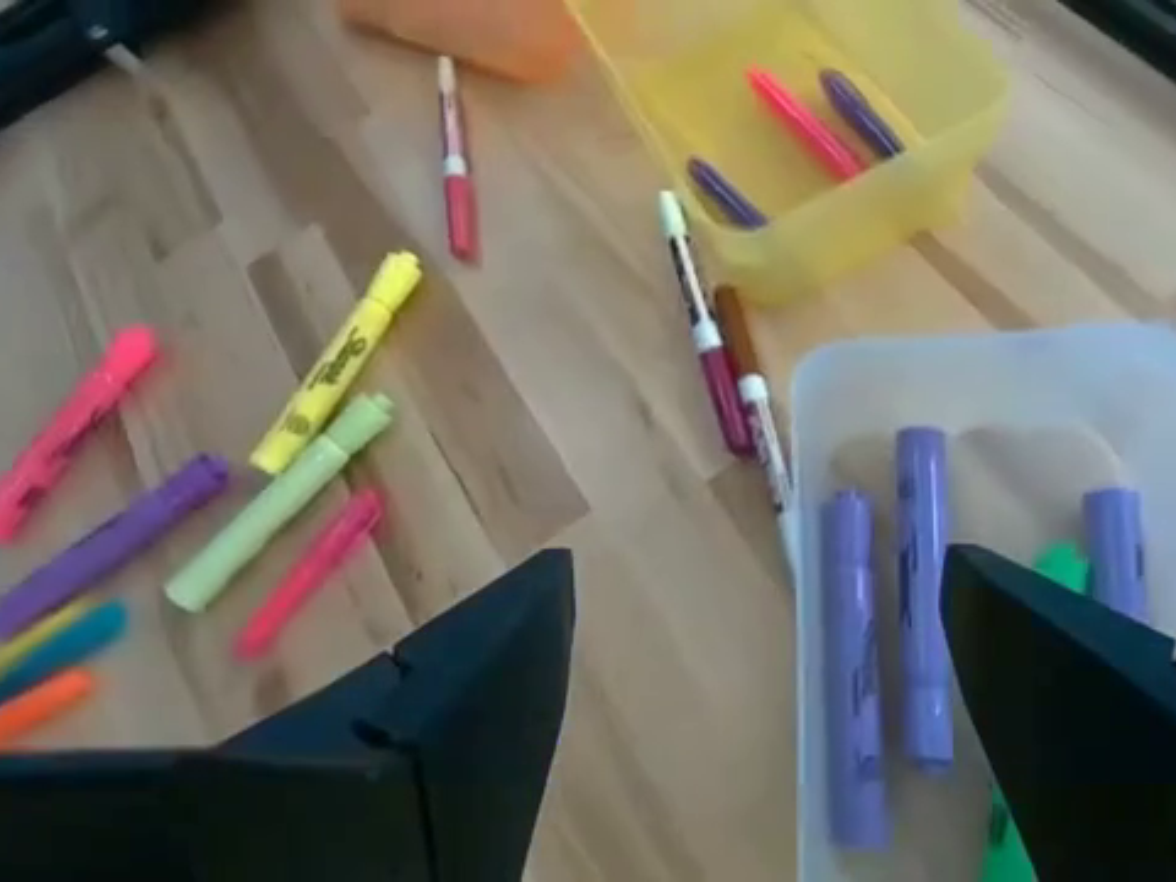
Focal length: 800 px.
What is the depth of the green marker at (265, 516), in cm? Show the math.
Real size ≈ 12.0 cm
Edge pixels: (178, 604), (384, 397)
Size in the image = sqrt((384 - 178)^2 + (604 - 397)^2) = 292 px
Distance from the camera = focal length * real size / size in the image = 800 * 12.0 / 292 = 32.9 cm
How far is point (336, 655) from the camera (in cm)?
32.5
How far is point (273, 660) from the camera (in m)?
0.33
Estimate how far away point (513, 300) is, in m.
0.38
